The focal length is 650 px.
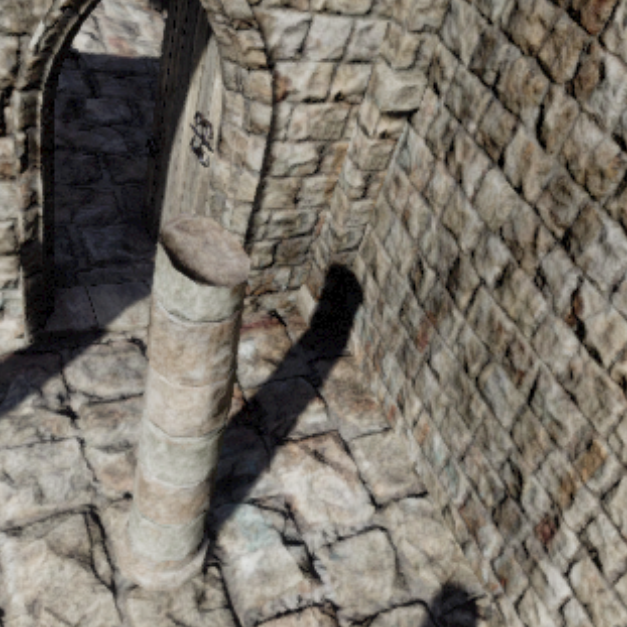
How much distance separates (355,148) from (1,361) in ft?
13.8

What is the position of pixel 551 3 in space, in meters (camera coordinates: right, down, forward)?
(1.79, -2.31, 4.71)

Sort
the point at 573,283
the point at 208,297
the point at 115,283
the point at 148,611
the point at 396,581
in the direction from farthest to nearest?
the point at 115,283, the point at 396,581, the point at 148,611, the point at 573,283, the point at 208,297

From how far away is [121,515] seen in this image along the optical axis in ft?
19.3

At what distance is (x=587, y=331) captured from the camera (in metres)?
4.53

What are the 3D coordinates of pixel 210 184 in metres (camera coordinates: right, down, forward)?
(-1.04, -1.34, 6.99)

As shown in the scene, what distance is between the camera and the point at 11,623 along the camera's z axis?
5099mm

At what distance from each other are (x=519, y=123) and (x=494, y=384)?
7.20 ft

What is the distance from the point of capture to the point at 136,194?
9.38 m

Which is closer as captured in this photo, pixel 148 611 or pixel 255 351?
pixel 148 611

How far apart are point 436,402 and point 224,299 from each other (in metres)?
3.48

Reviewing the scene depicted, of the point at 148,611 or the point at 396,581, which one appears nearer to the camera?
the point at 148,611

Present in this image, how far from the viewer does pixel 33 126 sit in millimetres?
5683

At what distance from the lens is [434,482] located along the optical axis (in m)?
6.59

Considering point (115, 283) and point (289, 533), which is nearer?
point (289, 533)

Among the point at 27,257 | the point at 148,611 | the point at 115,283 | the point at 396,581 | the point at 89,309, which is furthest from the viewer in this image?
the point at 115,283

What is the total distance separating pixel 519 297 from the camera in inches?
202

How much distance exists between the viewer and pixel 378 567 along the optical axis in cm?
601

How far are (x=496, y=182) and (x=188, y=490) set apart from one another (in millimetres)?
3411

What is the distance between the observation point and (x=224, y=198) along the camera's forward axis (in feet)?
22.9

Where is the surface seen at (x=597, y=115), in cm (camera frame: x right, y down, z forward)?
(200, -138, 436)

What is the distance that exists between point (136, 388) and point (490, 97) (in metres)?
4.52

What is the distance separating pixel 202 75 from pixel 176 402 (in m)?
3.97
